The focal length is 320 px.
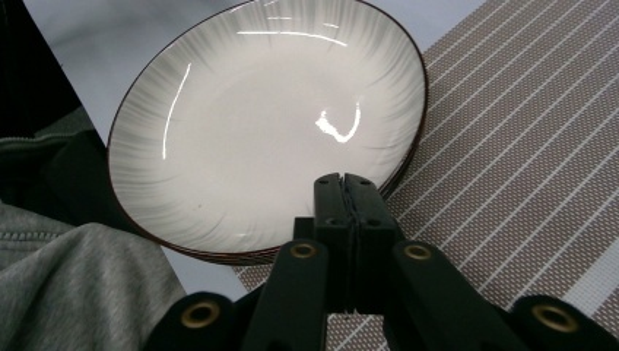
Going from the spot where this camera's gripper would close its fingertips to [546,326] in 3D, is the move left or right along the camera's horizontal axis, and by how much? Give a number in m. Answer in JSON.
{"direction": "right", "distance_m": 0.027}

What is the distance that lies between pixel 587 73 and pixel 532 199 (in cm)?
9.5

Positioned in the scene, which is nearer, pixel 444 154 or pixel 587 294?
pixel 587 294

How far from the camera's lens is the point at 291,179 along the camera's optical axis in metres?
0.186

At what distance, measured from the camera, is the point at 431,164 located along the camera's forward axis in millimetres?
187

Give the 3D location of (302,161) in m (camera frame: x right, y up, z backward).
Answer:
(-0.004, 0.008, -0.191)

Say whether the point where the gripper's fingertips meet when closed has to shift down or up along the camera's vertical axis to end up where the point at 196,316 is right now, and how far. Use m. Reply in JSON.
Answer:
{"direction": "down", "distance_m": 0.017}

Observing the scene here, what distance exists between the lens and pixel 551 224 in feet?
0.519

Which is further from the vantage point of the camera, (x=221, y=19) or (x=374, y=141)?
(x=221, y=19)

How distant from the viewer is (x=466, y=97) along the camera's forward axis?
203 mm

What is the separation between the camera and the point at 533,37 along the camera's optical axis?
0.214 metres

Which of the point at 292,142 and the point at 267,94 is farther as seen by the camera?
the point at 267,94

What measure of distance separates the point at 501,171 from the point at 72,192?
34.4 centimetres

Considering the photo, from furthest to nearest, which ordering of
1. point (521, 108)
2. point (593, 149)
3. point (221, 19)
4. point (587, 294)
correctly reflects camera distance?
point (221, 19) > point (521, 108) > point (593, 149) > point (587, 294)

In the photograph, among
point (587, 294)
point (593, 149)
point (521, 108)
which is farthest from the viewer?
point (521, 108)

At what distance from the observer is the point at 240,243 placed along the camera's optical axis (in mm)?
165

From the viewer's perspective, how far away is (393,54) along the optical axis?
0.597 ft

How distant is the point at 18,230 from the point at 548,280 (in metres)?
0.303

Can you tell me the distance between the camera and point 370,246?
6.9cm

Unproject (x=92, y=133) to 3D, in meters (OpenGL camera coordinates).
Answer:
(-0.222, 0.043, -0.324)

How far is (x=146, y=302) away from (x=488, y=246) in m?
0.200

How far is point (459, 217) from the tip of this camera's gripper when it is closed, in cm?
9.3

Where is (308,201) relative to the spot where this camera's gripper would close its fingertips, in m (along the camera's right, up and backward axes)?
(-0.009, -0.008, -0.063)

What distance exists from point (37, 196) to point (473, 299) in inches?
15.02

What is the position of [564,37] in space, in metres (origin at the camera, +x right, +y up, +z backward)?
(0.169, 0.091, -0.208)

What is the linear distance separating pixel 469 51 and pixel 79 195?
1.124ft

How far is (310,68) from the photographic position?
8.75 inches
